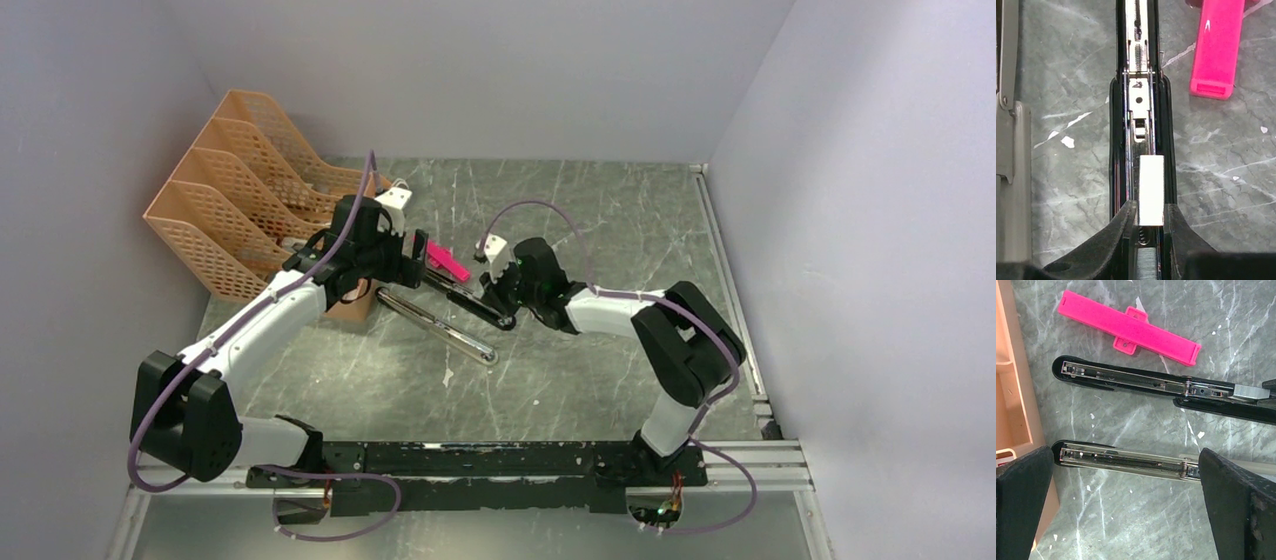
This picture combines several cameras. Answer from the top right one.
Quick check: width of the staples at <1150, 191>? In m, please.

0.012 m

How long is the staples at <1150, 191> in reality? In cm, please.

3.4 cm

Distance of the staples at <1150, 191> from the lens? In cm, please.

14.7 cm

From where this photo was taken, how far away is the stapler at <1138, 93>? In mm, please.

168 mm

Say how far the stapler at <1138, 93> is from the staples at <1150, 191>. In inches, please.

2.2 in

